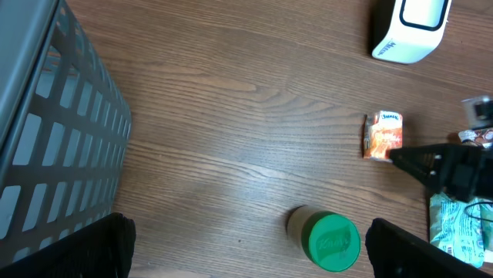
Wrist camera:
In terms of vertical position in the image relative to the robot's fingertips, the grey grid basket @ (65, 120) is further up.
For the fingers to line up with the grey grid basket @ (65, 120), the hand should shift 11cm left.
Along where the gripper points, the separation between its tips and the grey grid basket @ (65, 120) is 7cm.
